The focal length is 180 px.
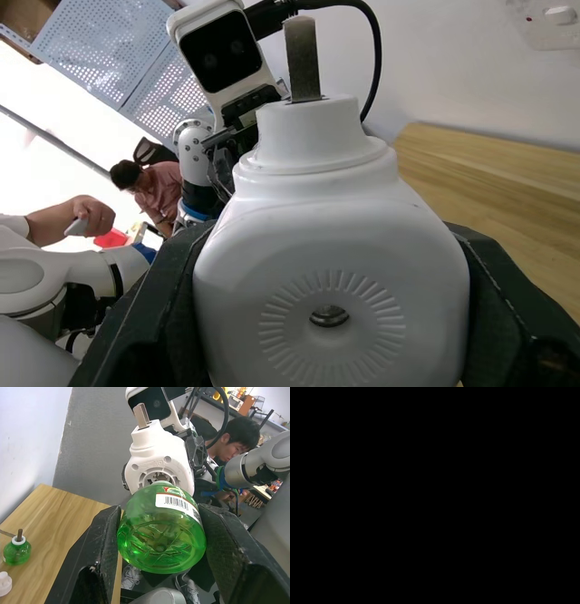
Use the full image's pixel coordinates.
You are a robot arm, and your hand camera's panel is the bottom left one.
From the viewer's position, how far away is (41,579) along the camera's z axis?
34.1 cm

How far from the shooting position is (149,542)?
8.8 cm

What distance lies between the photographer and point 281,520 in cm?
23.0

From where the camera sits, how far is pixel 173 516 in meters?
0.08

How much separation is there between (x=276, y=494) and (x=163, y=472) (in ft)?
0.71

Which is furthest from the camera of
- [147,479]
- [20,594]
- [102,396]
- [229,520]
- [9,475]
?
[102,396]

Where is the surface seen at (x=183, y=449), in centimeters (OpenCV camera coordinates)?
(3.0, -3.6, 13.7)

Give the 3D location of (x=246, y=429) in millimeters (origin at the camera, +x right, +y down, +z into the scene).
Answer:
(494, -324, 863)

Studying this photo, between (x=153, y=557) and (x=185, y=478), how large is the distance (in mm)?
62

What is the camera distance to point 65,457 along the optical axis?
758mm

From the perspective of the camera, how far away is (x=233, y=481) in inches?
13.12

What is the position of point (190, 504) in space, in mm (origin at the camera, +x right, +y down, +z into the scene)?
(22, 4, 88)

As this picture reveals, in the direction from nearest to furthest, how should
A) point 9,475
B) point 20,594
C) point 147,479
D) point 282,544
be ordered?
point 147,479, point 282,544, point 20,594, point 9,475

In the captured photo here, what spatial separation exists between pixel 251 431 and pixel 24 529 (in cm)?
99.8

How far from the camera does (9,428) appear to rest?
1.190 feet

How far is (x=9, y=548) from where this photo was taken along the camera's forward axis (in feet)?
1.10

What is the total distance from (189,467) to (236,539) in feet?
0.25

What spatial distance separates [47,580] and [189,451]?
35.9cm

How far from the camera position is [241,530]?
0.217 ft

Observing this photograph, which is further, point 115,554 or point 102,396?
point 102,396

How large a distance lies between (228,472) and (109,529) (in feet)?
1.05

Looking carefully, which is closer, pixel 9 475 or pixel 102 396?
pixel 9 475

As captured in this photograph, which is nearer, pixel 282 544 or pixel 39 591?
pixel 282 544
